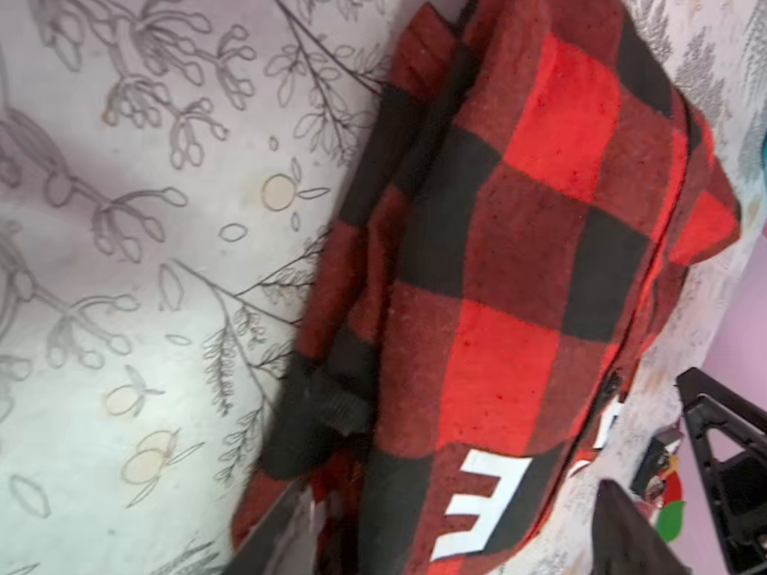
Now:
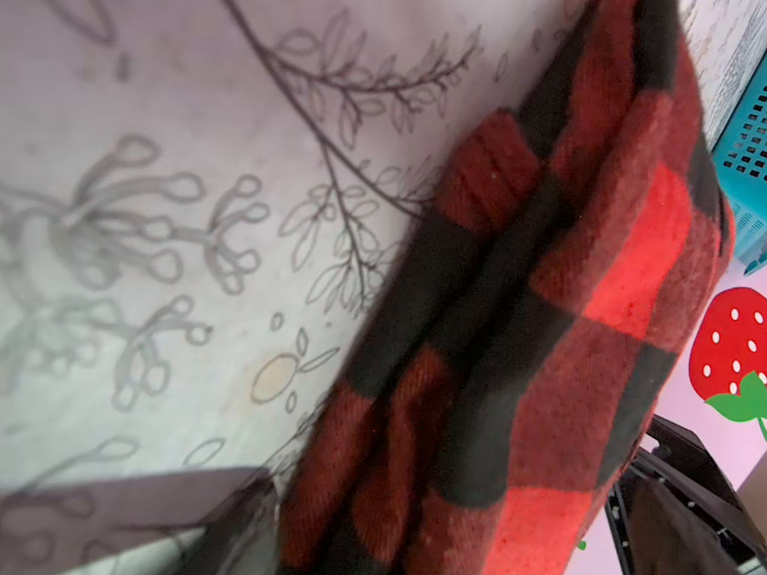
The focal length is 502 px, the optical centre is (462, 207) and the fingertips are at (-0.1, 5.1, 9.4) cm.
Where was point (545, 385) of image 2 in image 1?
[495, 228]
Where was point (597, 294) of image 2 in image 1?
[522, 140]
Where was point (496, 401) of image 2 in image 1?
[434, 210]
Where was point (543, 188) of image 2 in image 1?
[458, 55]
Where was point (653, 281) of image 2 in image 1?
[593, 152]
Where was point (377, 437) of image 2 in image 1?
[361, 258]
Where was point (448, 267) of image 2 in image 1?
[404, 129]
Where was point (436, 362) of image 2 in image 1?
[397, 193]
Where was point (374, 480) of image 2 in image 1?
[362, 291]
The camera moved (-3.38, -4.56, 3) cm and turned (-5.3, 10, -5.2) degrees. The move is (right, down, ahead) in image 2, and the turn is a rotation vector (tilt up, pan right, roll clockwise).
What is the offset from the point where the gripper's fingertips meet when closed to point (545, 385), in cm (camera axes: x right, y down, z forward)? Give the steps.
Match in image 1: (495, 228)
Lens distortion: small
Corrected for the turn = (495, 228) rotated by (5.3, -10, 5.2) degrees = (407, 180)
Disparity in y = 180 - 385 = -205 px
Pixels from centre = 180 - 207 = -27 px
Depth = (focal length * move down - pixels from centre * move ahead) / disparity = (502 * (-4.56) - (-27) * 3) / (-205) = (-2289.12 - (-81)) / (-205) = -2208.12 / (-205) = 10.8 cm
Right of the camera: about 1.8 cm
Down from the camera: about 3.6 cm
Offset = (right, down, depth) - fingertips = (1.8, 3.6, 10.8) - (-0.1, 5.1, 9.4) = (1.9, -1.5, 1.4) cm
If I closed now, would that point be between the fingertips? no
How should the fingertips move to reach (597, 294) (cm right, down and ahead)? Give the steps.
Match in image 1: (522, 140)
Lens distortion: small
Corrected for the turn = (522, 140) rotated by (5.3, -10, 5.2) degrees = (442, 94)
Disparity in y = 94 - 294 = -200 px
Pixels from centre = 94 - 207 = -113 px
Depth = (focal length * move down - pixels from centre * move ahead) / disparity = (502 * (-4.56) - (-113) * 3) / (-200) = (-2289.12 - (-339)) / (-200) = -1950.12 / (-200) = 9.8 cm
Right of the camera = (x - centre x) * depth / focal length = (597 - 462) * 9.8 / 502 = 2.6 cm
Down from the camera = (y - centre y) * depth / focal length = (294 - 207) * 9.8 / 502 = 1.7 cm
Offset = (right, down, depth) - fingertips = (2.6, 1.7, 9.8) - (-0.1, 5.1, 9.4) = (2.7, -3.4, 0.4) cm
If I closed now, would that point be between the fingertips? no
